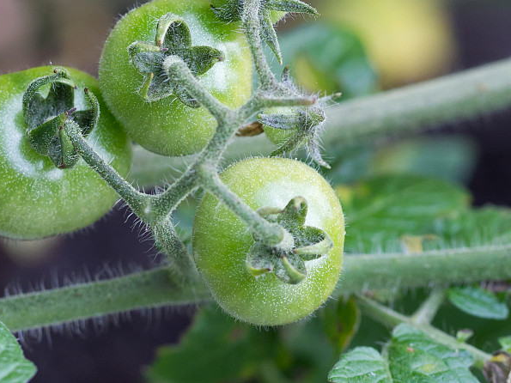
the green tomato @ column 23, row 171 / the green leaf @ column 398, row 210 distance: 10.3 centimetres.
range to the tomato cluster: 16.8 centimetres.
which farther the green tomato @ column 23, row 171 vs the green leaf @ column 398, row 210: The green leaf.
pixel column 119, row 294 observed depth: 18.5 centimetres.
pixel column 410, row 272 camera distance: 19.4 centimetres.
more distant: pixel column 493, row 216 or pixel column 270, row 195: Pixel column 493, row 216.
